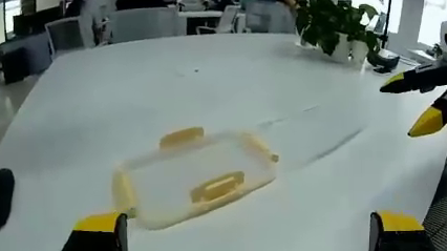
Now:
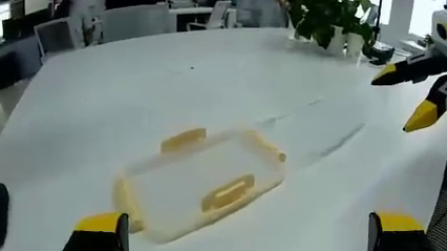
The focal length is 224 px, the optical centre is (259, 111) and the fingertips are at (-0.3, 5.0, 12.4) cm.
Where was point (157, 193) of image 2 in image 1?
[153, 185]
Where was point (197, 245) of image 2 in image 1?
[189, 233]
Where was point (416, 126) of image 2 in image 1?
[421, 132]
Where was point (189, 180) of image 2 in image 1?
[184, 174]
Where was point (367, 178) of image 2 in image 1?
[361, 181]
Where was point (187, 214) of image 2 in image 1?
[180, 205]
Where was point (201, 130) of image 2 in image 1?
[199, 129]
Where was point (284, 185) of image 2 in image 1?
[277, 183]
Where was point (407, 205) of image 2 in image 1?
[403, 209]
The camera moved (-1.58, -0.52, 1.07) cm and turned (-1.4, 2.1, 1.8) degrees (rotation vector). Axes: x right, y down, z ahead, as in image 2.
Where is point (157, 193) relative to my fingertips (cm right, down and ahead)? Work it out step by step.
Match in image 1: (153, 185)
Lens distortion: too large to triangulate
Depth by eye ≈ 21.2 cm
Right of the camera ≈ -11.0 cm
Down from the camera ≈ 8.8 cm
Offset = (right, down, depth) - fingertips = (-11.0, 8.8, 21.2) - (-0.3, 5.0, 12.4) = (-10.7, 3.8, 8.8) cm
Would closing now pinch that exact spot? no
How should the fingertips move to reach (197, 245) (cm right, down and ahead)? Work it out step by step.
Match in image 1: (189, 233)
Lens distortion: large, but it has little effect on this depth
Corrected for the turn = (189, 233) rotated by (1.4, -2.1, -1.8) degrees = (185, 230)
Parallax in y = 230 - 245 = -15 px
Pixels from centre = 230 - 111 = 119 px
Depth = (focal length × move down - pixels from centre × move ahead) / parallax = (224 × (-0.52) - 119 × 1.07) / (-15) = (-116.48 - 127.33) / (-15) = -243.81 / (-15) = 16.3 cm
Right of the camera ≈ -5.3 cm
Down from the camera ≈ 11.6 cm
Offset = (right, down, depth) - fingertips = (-5.3, 11.6, 16.3) - (-0.3, 5.0, 12.4) = (-5.0, 6.6, 3.9) cm
Would closing now pinch that exact spot? no
